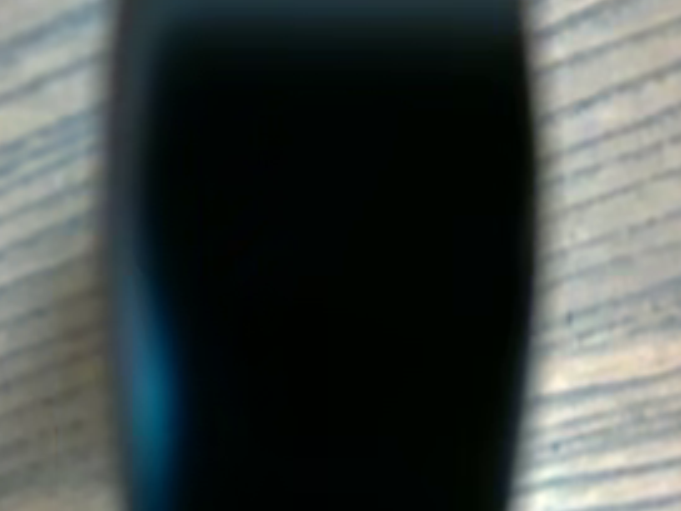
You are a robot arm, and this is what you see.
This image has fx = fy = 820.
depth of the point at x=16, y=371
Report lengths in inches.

Depth: 7.3 inches.

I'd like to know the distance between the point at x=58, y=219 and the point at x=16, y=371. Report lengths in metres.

Roughly 0.037 metres.

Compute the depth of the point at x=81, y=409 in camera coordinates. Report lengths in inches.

Depth: 7.4 inches.

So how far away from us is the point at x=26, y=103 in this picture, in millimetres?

About 177 millimetres from the camera.

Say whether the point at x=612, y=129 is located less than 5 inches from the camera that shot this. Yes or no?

No

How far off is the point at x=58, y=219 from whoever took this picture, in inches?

About 7.1 inches.

